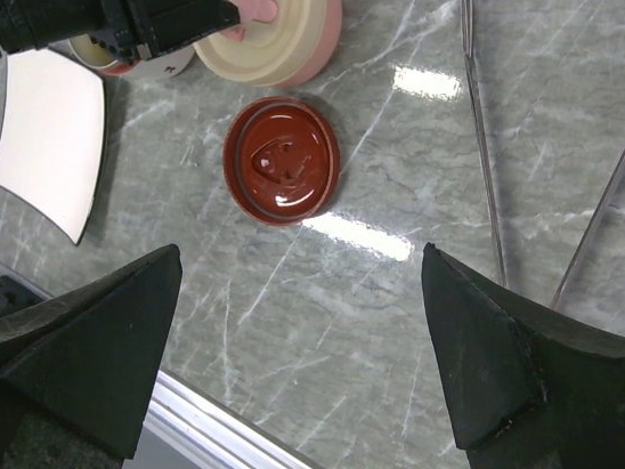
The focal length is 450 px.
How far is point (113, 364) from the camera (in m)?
0.10
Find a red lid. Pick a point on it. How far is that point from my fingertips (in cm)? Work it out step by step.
Where the fingertips would meet: at (297, 256), depth ≈ 14.9 cm
Red lid: at (281, 148), depth ≈ 41.2 cm
Ahead = object depth - fingertip depth = 41.2 - 14.9 = 26.3 cm
Right of the fingertips ≈ -2.5 cm
Down from the fingertips ≈ -6.6 cm
Total distance = √(ahead² + right² + down²) = √(26.3² + (-2.5)² + (-6.6)²) = 27.2 cm
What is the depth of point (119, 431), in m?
0.10
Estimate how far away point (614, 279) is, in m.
0.31
